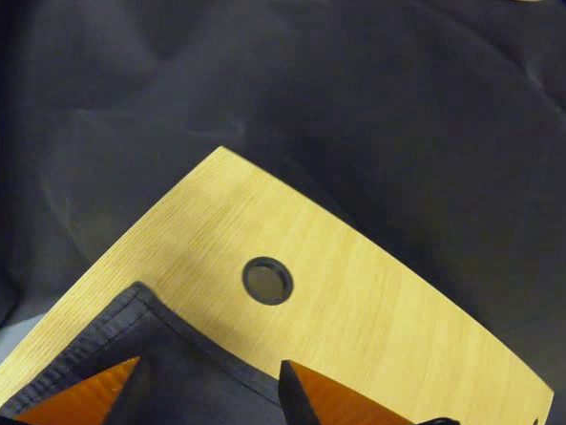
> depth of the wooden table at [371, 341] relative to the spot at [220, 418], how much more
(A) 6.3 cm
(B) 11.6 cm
B
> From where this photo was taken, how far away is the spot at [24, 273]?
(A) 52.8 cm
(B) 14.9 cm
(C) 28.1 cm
A
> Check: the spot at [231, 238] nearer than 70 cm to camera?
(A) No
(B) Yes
B
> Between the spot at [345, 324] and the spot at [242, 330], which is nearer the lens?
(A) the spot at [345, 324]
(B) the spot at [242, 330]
B
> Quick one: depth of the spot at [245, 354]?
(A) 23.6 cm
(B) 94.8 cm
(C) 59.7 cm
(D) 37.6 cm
A
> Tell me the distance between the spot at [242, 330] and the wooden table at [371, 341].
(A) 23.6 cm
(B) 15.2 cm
B
